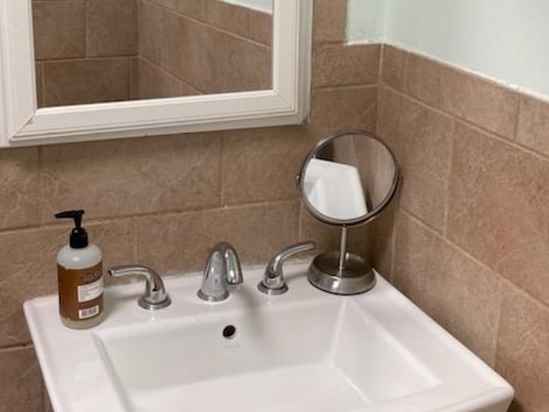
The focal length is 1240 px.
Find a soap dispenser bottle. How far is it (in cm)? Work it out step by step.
Position in the image: (79, 277)
Edges: (75, 211), (83, 327)
Size in pixels = sqrt((83 - 75)^2 + (327 - 211)^2) = 116 px
Real size ≈ 15.3 cm
Depth = focal length * real size / size in pixels = 1240 * 15.3 / 116 = 163.6 cm
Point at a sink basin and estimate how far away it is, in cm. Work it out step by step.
Position in the image: (255, 395)
Edges: (52, 402), (510, 388)
Size in pixels = sqrt((510 - 52)^2 + (402 - 388)^2) = 458 px
Real size ≈ 59.6 cm
Depth = focal length * real size / size in pixels = 1240 * 59.6 / 458 = 161.4 cm
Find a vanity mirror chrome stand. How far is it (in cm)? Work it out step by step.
Position in the image: (347, 201)
Edges: (337, 295), (354, 129)
Size in pixels = sqrt((354 - 337)^2 + (295 - 129)^2) = 167 px
Real size ≈ 23.8 cm
Depth = focal length * real size / size in pixels = 1240 * 23.8 / 167 = 176.7 cm
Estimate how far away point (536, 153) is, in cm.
149.5
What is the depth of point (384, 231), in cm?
185.2
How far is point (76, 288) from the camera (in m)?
1.62
